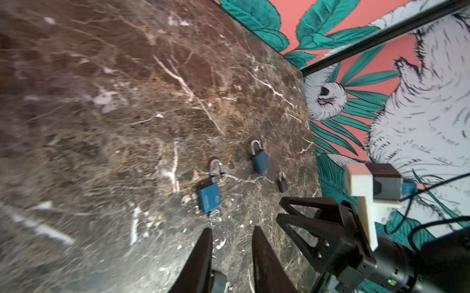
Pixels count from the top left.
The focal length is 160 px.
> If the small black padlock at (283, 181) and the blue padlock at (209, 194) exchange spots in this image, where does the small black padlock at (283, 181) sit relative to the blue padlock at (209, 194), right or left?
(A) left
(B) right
(A) left
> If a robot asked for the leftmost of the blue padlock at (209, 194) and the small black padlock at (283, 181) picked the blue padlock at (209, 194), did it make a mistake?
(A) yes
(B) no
(B) no
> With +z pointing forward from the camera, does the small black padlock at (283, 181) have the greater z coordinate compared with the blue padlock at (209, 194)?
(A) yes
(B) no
(A) yes
